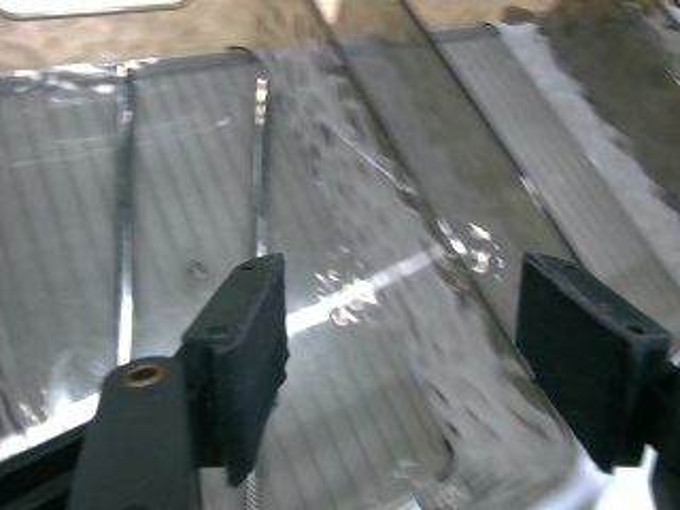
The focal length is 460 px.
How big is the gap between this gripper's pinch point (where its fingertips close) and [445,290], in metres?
0.065

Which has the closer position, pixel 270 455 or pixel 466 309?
pixel 466 309

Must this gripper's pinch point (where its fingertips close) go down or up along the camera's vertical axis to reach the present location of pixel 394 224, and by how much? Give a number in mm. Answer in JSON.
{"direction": "up", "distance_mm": 20}

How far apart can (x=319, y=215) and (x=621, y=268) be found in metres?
0.192

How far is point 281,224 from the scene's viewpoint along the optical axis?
23.1 cm

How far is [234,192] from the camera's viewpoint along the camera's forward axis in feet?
0.764

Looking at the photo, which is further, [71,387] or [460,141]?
[460,141]

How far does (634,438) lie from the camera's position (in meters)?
0.070

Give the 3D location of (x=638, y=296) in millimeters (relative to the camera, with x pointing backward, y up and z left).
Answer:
(-271, -25, -183)

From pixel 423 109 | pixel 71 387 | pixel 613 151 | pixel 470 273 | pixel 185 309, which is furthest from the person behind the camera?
pixel 613 151

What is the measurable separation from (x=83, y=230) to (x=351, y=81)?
13.2 centimetres

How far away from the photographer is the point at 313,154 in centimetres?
24.3

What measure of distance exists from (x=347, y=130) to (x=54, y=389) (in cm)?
15.5

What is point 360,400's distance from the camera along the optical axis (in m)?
0.204

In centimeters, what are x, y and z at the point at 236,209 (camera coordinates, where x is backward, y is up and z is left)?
(-22.9, 2.2, 5.0)

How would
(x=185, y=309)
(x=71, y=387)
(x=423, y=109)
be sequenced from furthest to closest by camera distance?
(x=423, y=109) > (x=185, y=309) > (x=71, y=387)

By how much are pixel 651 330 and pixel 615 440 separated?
0.062 feet

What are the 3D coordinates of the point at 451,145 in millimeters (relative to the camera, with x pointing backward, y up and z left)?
(-214, 51, -53)

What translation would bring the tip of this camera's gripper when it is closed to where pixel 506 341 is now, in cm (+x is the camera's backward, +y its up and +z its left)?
(-3.8, -2.1, -4.0)

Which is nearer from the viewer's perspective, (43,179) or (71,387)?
(71,387)

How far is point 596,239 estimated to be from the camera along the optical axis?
0.926 ft

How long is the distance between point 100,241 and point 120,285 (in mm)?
23

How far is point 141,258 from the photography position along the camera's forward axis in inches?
8.17

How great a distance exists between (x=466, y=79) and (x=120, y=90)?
0.709ft

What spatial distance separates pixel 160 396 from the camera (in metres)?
0.062

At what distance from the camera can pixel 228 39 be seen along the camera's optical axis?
26.5cm

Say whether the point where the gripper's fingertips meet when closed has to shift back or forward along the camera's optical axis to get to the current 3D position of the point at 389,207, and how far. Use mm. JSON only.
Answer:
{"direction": "forward", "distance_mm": 77}
